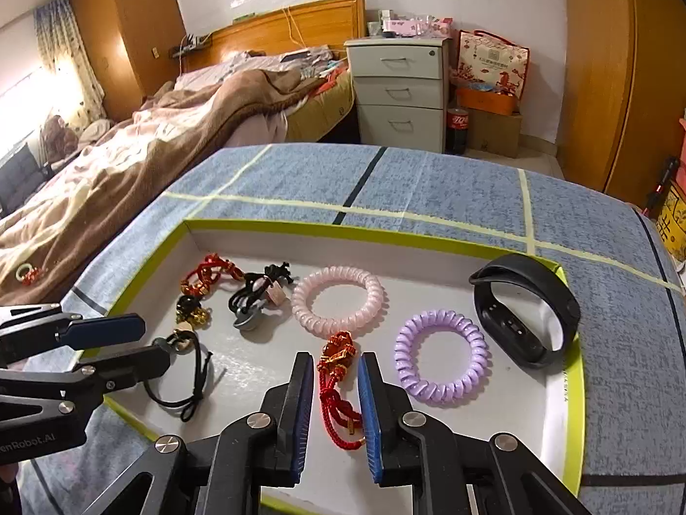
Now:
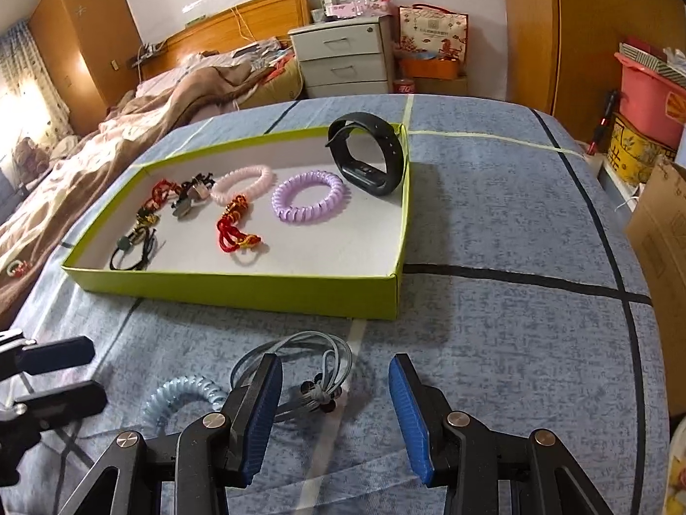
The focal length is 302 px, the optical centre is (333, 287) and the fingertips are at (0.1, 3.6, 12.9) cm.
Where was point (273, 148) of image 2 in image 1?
[379, 247]
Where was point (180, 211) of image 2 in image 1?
[245, 324]
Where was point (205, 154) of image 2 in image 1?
[277, 231]
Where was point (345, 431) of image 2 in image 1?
out of view
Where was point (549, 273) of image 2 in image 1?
[648, 470]
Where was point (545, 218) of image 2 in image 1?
[656, 398]
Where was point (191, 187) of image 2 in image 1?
[258, 280]
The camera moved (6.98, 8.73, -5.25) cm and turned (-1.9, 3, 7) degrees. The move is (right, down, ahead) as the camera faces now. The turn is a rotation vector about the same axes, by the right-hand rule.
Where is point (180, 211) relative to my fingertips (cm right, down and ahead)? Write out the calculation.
Match in image 1: (245, 324)
Lens distortion: too large to triangulate
Estimated depth ≈ 22.5 cm
Right of the camera ≈ -12.9 cm
Down from the camera ≈ -6.4 cm
Offset = (right, down, depth) - fingertips = (-12.9, -6.4, 22.5) - (0.1, 3.6, 12.9) = (-13.0, -10.0, 9.6) cm
Would closing now pinch that exact spot? no
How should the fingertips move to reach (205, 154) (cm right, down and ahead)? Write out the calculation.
Match in image 1: (277, 231)
Lens distortion: too large to triangulate
Estimated depth ≈ 25.0 cm
Right of the camera ≈ -12.2 cm
Down from the camera ≈ -12.7 cm
Offset = (right, down, depth) - fingertips = (-12.2, -12.7, 25.0) - (0.1, 3.6, 12.9) = (-12.3, -16.3, 12.1) cm
Would closing now pinch that exact spot? no
